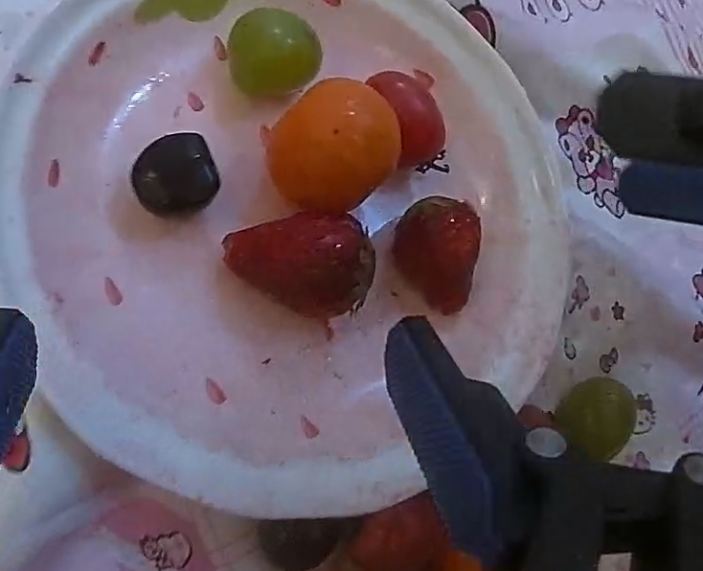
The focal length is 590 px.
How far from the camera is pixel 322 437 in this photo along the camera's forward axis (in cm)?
17.3

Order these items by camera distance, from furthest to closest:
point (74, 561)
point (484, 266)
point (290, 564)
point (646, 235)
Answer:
point (646, 235), point (484, 266), point (290, 564), point (74, 561)

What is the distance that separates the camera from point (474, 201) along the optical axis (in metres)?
0.221

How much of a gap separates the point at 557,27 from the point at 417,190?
11.4cm

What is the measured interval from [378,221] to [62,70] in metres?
0.118

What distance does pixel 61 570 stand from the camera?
0.443 feet

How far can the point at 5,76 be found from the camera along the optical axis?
0.459 ft

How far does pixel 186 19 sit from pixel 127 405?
0.433ft

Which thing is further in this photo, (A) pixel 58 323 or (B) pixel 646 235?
(B) pixel 646 235

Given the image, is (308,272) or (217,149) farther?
(217,149)

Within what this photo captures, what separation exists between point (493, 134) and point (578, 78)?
61 mm

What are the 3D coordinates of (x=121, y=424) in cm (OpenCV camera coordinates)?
(-5.6, 3.7, 13.9)

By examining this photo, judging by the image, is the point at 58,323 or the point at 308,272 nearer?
the point at 58,323

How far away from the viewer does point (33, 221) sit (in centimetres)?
14.7

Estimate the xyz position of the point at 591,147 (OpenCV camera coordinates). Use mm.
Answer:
(111, -56, 248)

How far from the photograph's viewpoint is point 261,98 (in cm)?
19.3

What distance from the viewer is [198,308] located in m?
0.175

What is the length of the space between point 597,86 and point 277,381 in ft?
0.620

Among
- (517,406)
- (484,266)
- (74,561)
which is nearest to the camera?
(74,561)

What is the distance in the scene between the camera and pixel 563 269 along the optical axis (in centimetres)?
20.3

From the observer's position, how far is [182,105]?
0.186 metres

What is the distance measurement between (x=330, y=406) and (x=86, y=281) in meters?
0.083

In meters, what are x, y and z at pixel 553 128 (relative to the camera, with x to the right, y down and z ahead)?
(0.091, -0.063, 0.243)
